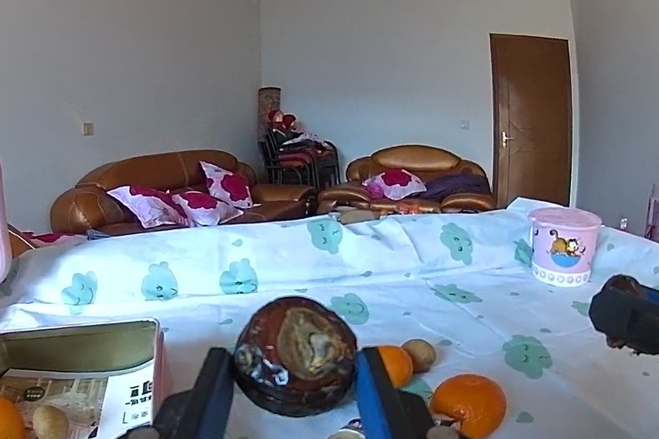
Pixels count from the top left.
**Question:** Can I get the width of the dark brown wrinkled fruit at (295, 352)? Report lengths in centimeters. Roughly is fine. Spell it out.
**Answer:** three centimetres

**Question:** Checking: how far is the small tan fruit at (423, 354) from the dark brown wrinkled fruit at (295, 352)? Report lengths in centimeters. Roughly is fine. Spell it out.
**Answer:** twenty-one centimetres

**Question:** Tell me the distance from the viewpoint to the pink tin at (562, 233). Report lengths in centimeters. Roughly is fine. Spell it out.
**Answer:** forty-two centimetres

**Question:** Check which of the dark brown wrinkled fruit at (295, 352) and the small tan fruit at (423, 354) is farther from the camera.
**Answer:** the small tan fruit

